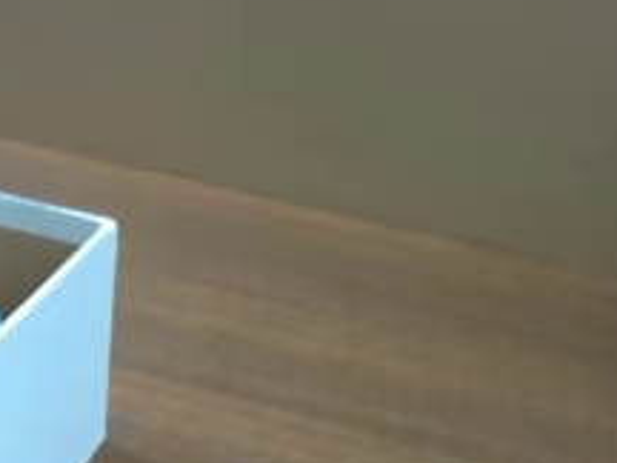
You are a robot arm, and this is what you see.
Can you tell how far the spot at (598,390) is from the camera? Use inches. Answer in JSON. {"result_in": 18.9}
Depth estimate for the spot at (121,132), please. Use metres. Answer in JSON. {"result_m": 0.649}
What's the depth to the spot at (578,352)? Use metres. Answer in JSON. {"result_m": 0.516}
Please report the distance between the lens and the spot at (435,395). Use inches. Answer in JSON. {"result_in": 18.0}
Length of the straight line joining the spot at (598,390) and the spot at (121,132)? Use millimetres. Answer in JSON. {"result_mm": 361}
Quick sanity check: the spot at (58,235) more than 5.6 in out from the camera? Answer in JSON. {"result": true}
